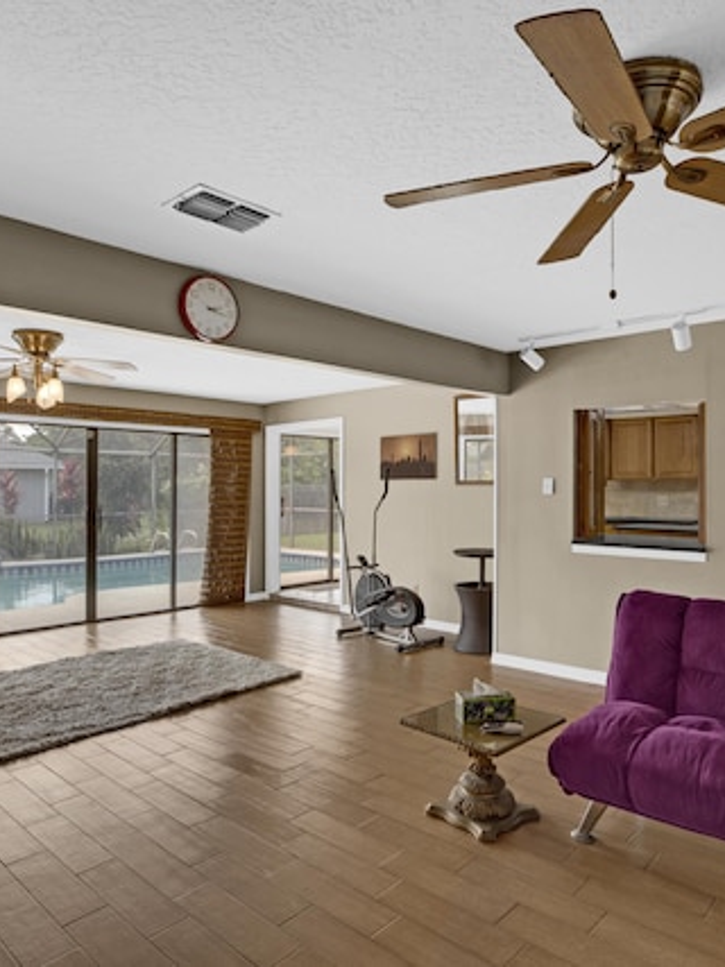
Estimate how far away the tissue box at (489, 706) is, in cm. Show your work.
Opposite edges: (454, 709), (516, 707)
Physical size ≈ 24.6 cm
Size in the image = sqrt((516 - 454)^2 + (709 - 707)^2) = 62 px
Focal length ≈ 690 px
Distance from the camera = focal length * physical size / size in the image = 690 * 24.6 / 62 = 273.8 cm
